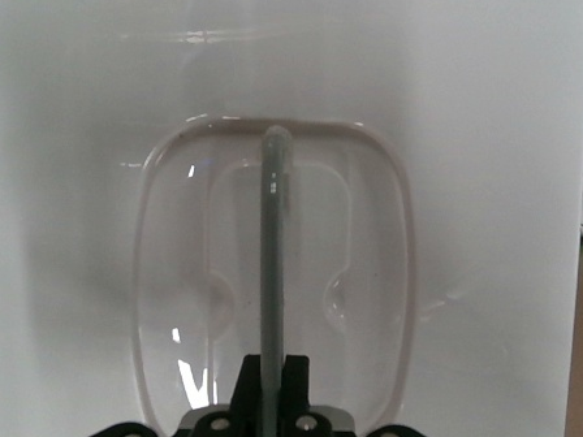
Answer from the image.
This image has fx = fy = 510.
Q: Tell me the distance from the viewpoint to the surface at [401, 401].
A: 209 millimeters
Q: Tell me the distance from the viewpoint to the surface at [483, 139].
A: 195 millimeters
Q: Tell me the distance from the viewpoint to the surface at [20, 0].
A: 165 millimeters
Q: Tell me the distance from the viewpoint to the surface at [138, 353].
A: 194 millimeters
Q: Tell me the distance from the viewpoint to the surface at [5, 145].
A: 174 millimeters
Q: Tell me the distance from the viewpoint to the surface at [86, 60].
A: 175 millimeters
